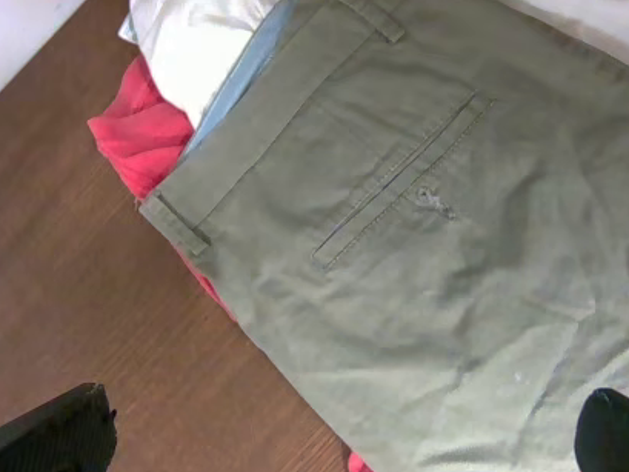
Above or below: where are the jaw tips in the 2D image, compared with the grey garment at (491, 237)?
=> below
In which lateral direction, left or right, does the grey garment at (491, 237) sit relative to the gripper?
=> right
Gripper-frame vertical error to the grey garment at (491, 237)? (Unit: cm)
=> 4.4 cm down
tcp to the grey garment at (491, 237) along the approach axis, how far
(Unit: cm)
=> 16.9 cm
